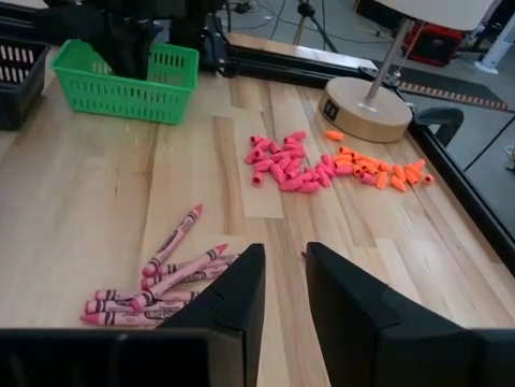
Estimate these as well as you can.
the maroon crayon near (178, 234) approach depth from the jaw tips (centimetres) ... 18
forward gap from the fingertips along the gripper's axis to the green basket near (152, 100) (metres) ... 0.31
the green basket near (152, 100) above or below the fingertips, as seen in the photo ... above
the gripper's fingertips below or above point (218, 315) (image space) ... above
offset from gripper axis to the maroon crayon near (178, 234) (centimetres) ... 8 to the left; 8 down
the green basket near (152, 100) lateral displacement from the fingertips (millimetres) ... 129 to the left
